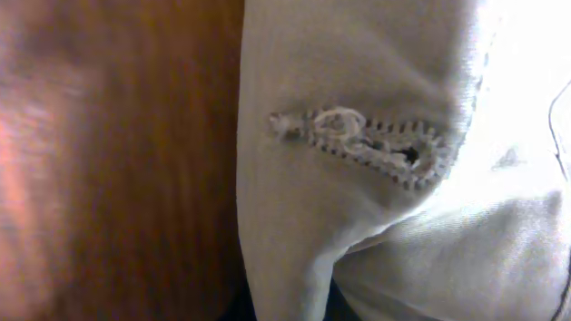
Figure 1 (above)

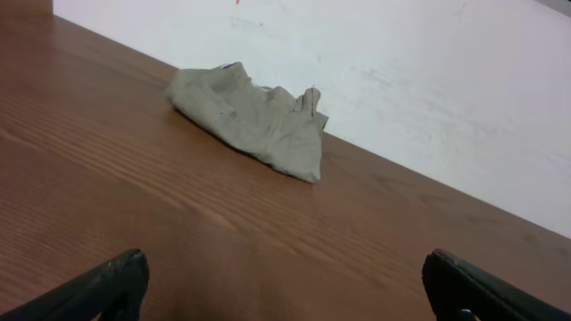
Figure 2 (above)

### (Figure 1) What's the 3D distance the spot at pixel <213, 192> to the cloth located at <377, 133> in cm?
4.2cm

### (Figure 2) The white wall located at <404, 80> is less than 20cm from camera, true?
No

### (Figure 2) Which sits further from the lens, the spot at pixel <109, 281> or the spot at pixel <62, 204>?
The spot at pixel <62, 204>

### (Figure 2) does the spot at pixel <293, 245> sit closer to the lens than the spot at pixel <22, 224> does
No

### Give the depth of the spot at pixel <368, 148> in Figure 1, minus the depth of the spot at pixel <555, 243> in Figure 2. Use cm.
-55.0cm

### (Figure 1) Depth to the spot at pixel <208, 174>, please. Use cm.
7.3cm

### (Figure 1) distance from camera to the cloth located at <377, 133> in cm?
5.9cm

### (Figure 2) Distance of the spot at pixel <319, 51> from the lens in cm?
55.7cm

